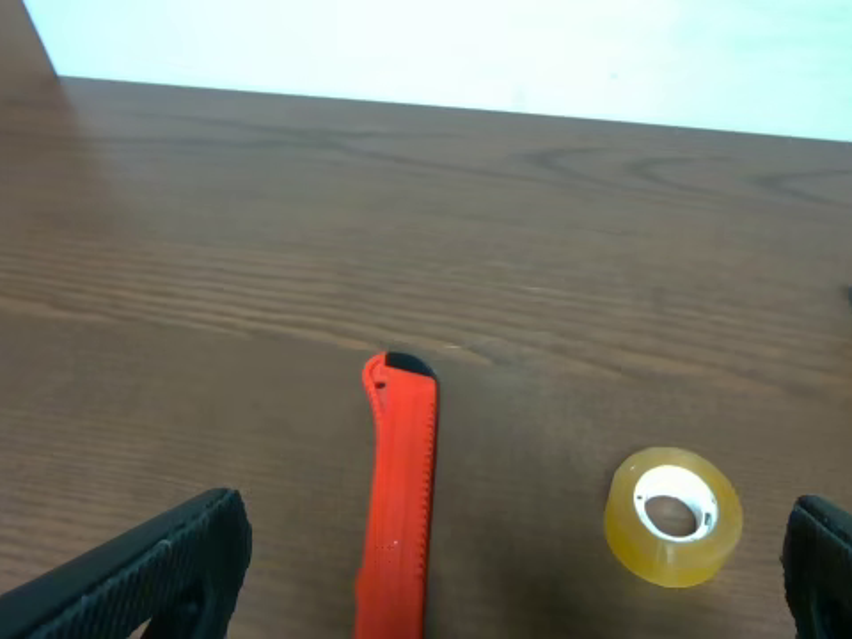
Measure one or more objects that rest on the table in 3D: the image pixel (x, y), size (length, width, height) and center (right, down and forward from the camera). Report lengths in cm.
1. clear tape roll: [691, 558]; [5.5, 5.2, 1.8]; [10.2, 8.4, 22.9] cm

